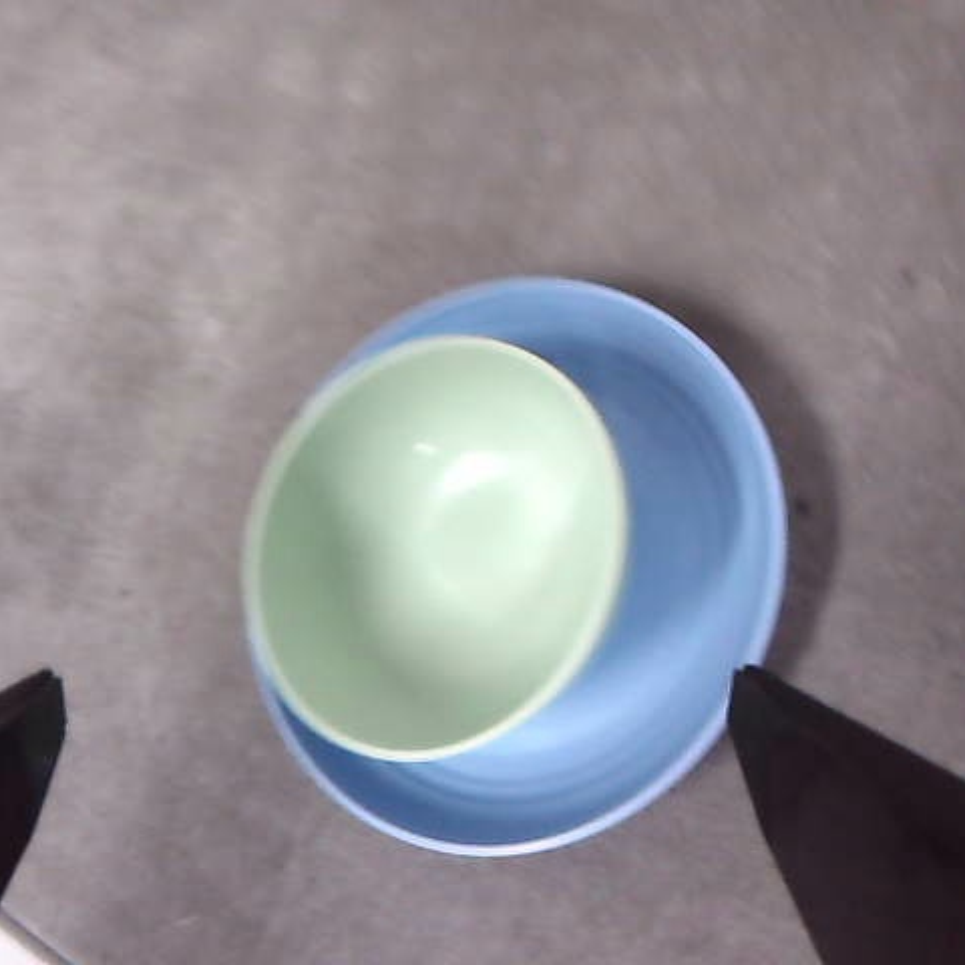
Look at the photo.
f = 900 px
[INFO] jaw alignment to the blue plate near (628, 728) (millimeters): 75 right, then 110 down
